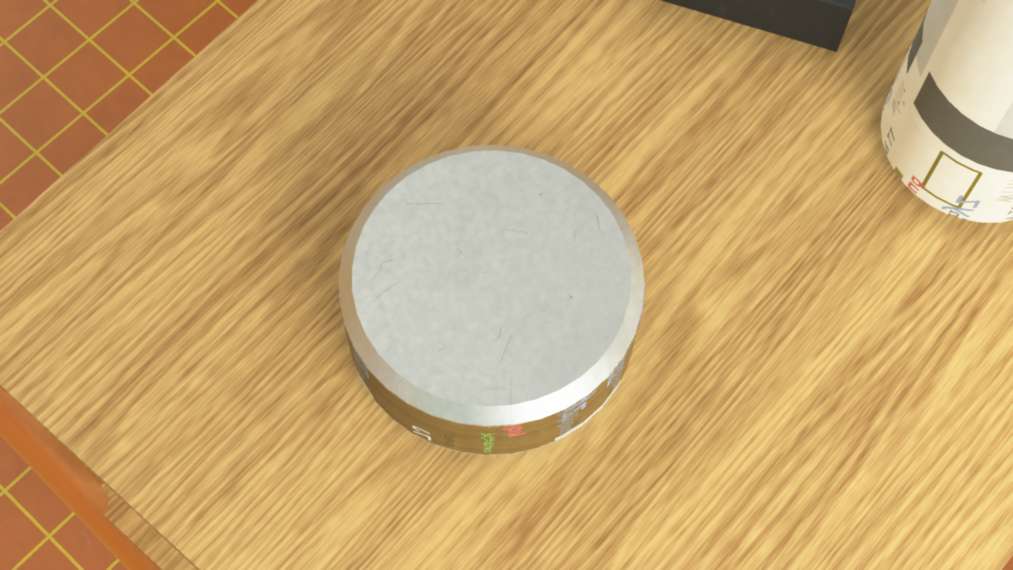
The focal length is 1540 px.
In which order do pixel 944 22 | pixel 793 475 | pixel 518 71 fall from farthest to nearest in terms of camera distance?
pixel 518 71 → pixel 793 475 → pixel 944 22

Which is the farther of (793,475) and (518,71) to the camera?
(518,71)

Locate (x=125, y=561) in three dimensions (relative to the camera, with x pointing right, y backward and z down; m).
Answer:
(-0.179, -0.721, 0.130)

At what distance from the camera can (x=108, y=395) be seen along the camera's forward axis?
1.459ft

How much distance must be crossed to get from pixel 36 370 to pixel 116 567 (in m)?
0.452

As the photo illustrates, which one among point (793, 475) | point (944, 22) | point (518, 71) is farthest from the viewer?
point (518, 71)

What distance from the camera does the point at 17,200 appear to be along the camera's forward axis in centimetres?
96.1

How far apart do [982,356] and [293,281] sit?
205mm

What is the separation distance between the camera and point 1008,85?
39.9 centimetres

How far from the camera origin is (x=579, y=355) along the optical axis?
414 millimetres

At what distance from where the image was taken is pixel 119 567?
0.871 metres

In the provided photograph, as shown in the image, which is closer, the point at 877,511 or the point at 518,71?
the point at 877,511

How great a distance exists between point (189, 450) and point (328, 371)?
0.149 ft

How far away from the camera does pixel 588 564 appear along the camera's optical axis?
427 mm

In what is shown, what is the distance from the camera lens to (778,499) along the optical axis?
0.435 metres

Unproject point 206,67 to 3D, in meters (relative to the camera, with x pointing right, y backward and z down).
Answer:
(-0.095, -0.489, -0.069)

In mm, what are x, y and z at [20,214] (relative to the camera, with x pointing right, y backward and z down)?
(-148, -467, -21)

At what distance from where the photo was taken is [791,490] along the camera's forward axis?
0.436 meters

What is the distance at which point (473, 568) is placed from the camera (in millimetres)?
426

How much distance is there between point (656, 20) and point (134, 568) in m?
0.395

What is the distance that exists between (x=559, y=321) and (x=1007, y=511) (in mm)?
139

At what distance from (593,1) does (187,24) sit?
22.52 inches
